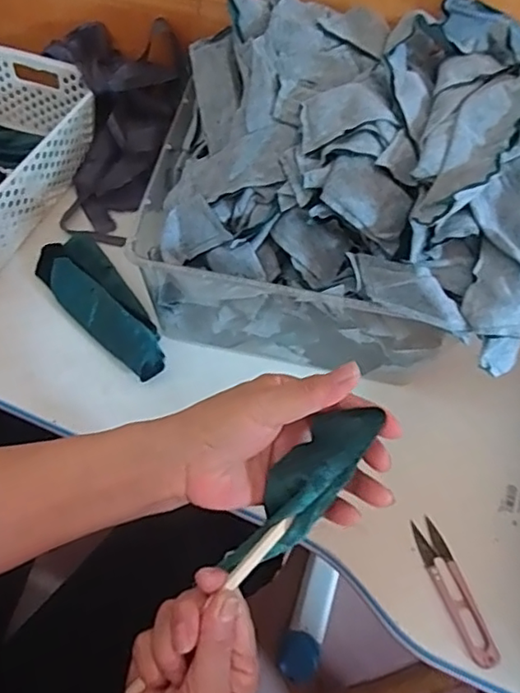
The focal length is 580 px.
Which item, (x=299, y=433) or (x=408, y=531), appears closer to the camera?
(x=299, y=433)

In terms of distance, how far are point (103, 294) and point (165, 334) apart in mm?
78

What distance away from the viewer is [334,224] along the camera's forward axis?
0.50 m

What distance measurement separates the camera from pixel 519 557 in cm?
52.8

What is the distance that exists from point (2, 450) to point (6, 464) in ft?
0.06

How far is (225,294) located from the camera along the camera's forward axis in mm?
496

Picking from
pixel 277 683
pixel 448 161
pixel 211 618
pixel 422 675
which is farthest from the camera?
pixel 277 683

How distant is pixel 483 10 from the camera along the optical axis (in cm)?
54.7

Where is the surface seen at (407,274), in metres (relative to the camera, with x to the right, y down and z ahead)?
(0.108, -0.057, 0.447)

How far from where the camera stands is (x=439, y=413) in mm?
597

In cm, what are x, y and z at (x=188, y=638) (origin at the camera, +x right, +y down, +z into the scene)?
(-4.5, 17.0, 37.2)

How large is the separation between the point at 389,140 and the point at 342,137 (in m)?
0.04

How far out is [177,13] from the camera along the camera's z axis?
64.7 centimetres

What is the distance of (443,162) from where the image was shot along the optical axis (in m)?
0.45

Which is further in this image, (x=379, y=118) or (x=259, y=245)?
(x=259, y=245)

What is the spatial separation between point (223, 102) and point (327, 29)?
12.0 cm

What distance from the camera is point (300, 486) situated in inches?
14.27

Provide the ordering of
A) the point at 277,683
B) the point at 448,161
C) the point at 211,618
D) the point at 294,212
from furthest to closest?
1. the point at 277,683
2. the point at 294,212
3. the point at 448,161
4. the point at 211,618

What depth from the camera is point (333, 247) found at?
0.51 meters

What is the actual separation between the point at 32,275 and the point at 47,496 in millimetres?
337

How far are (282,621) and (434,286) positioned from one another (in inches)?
32.05

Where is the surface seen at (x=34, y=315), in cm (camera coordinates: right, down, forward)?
(-24.0, -3.4, 59.7)

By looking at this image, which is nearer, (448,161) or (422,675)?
(448,161)
